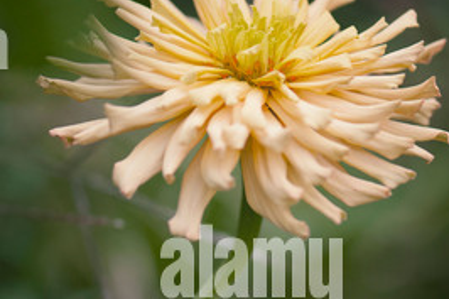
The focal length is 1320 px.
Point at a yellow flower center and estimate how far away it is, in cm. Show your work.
Pixel: (255, 44)
Edge pixels: (210, 48), (297, 41)
Apparent span = √((297 - 210)² + (48 - 41)²) = 87 px
Real span ≈ 2.0 cm
Distance = focal length × real span / apparent span = 1320 × 2.0 / 87 = 30.3 cm
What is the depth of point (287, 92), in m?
0.293
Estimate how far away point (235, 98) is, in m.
0.288
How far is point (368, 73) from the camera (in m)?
0.307
